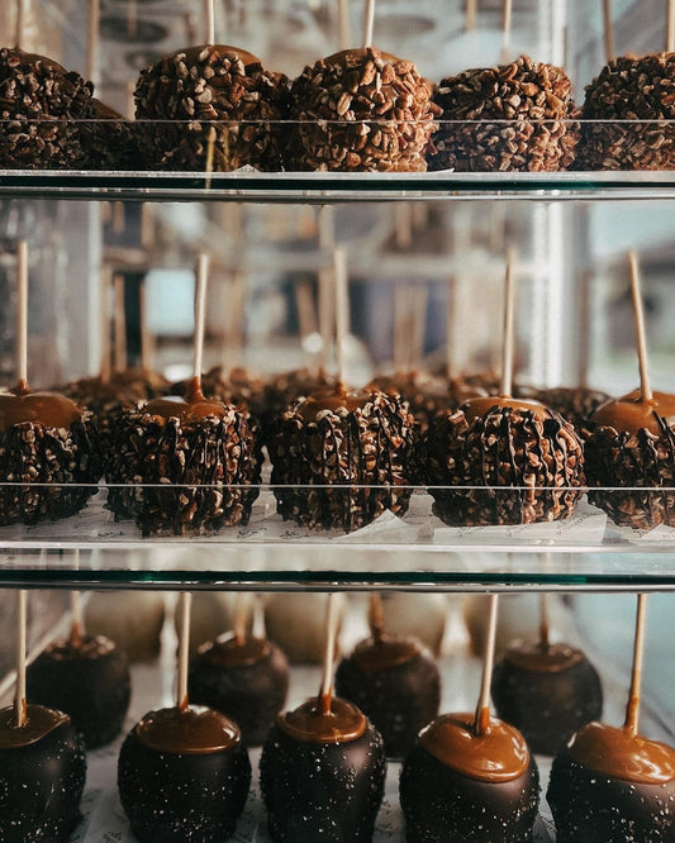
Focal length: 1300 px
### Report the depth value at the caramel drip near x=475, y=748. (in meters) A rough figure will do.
~0.78m.

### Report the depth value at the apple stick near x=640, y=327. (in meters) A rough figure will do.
~0.82m.

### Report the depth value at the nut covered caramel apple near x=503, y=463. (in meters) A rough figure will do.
~0.74m.

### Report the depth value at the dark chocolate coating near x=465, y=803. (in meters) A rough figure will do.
~0.76m.

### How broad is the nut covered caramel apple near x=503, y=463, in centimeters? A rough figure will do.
~9cm.

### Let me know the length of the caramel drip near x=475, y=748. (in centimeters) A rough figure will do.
~7cm.

